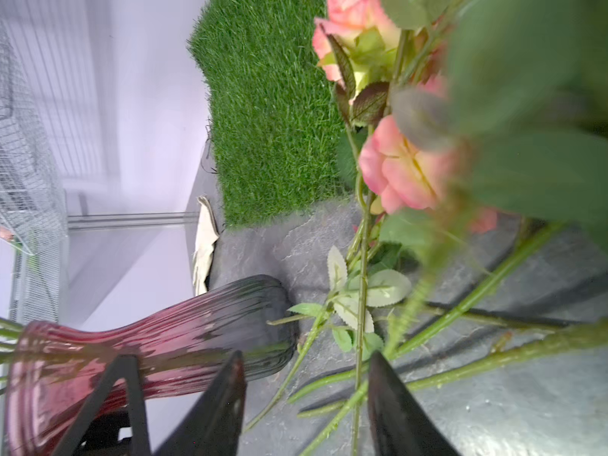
The vase @ column 173, row 335 sits 244 mm from the camera.
Looking through the camera, point column 334, row 172 is about 209 mm away.
Of point column 290, row 28 and point column 124, row 231, the one nearer the lens is point column 290, row 28.
Point column 158, row 24 and point column 337, row 199 differ in depth, and the closer of them is point column 337, row 199.
The distance between the camera and point column 51, row 425 comes out to 190 mm.
